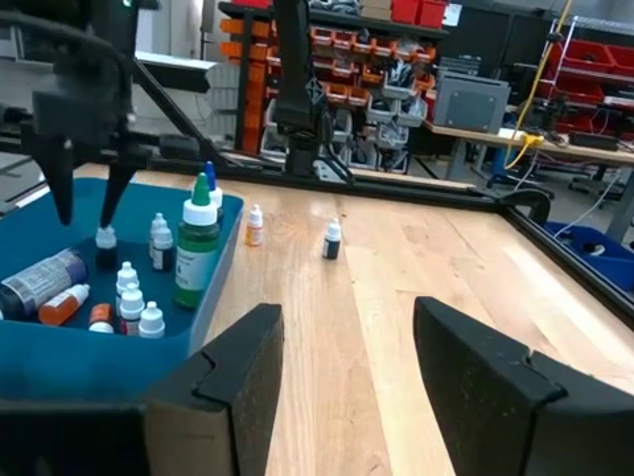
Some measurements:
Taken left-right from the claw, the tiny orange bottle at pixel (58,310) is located 19.9 cm left.
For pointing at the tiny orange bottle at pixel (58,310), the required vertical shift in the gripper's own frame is down.
